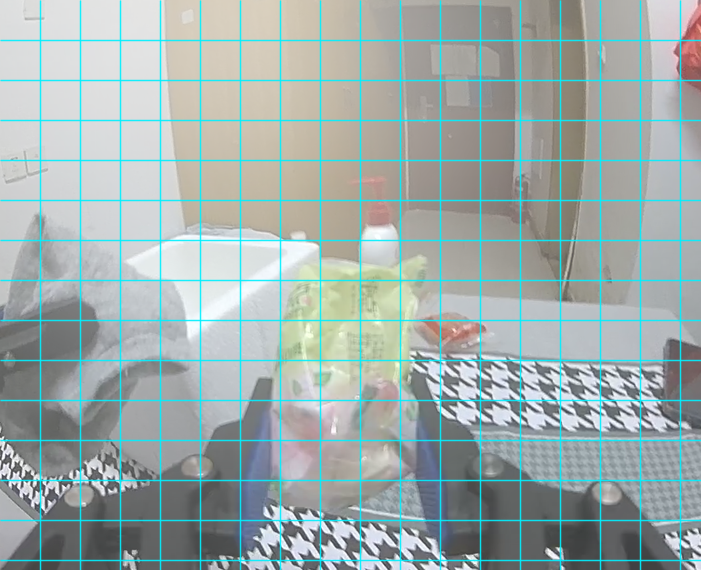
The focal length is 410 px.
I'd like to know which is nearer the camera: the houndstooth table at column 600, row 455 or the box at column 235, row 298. The box.
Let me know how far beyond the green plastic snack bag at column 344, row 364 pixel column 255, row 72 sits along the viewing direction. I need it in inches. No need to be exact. 50 in.
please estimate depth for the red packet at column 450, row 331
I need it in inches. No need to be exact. 19 in.
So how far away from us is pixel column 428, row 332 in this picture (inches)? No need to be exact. 20 in.
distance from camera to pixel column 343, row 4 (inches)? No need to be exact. 71 in.
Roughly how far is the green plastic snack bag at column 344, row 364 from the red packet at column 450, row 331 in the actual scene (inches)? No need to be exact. 15 in.
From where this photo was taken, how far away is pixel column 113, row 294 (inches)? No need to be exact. 6 in.
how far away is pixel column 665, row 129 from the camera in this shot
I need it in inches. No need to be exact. 37 in.
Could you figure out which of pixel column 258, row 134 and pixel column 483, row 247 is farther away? Pixel column 483, row 247.
